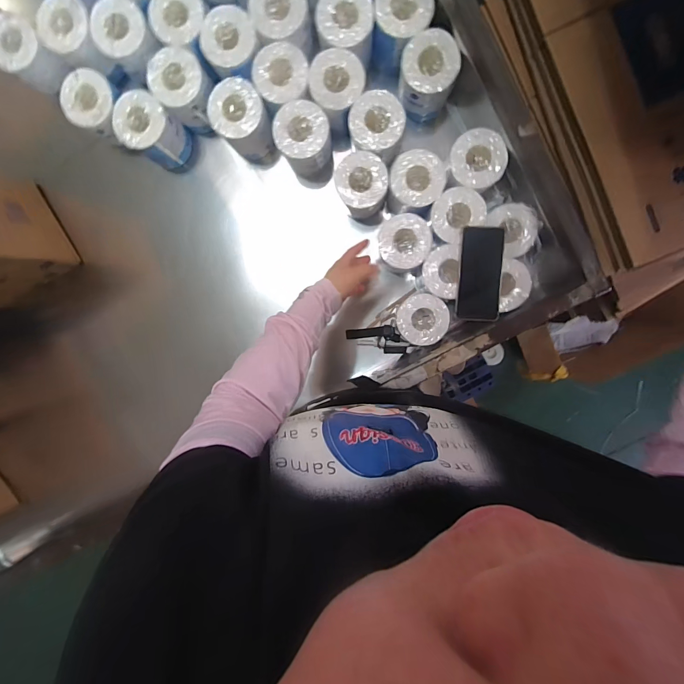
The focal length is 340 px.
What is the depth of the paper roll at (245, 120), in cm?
67.9
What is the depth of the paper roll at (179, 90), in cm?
67.1
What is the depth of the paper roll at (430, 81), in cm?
63.9
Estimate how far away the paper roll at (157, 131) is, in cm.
69.1
